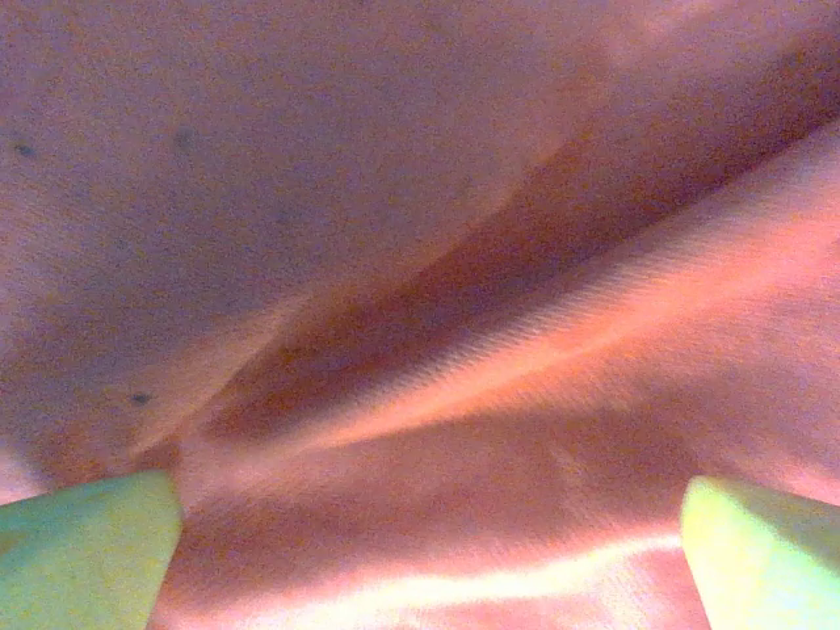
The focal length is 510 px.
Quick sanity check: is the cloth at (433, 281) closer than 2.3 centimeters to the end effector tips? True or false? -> false
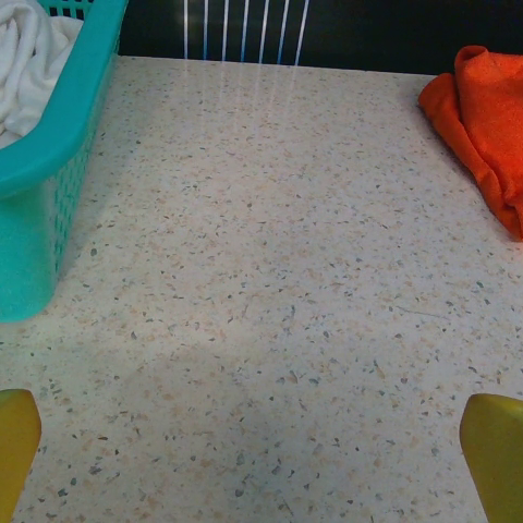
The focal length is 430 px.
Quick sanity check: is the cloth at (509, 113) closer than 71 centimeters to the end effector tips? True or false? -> true
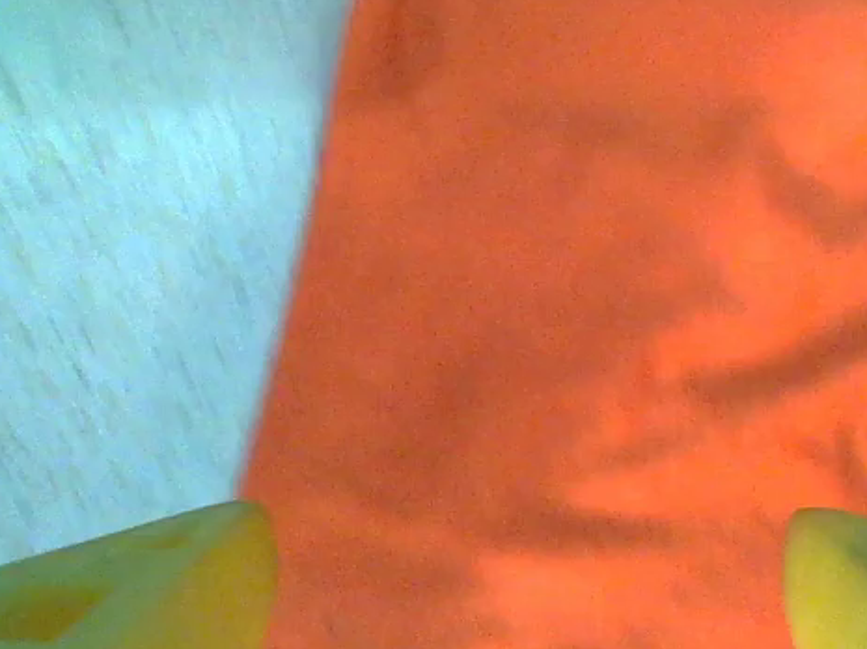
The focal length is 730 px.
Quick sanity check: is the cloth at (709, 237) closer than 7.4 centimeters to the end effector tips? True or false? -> false
